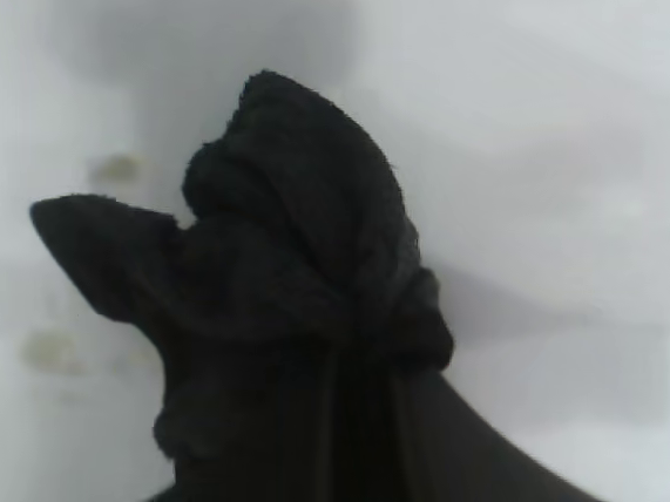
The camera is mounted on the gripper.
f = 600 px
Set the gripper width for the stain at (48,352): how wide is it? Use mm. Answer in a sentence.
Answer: My estimate is 13 millimeters.
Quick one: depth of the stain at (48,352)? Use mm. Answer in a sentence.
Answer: It's about 192 millimeters away.
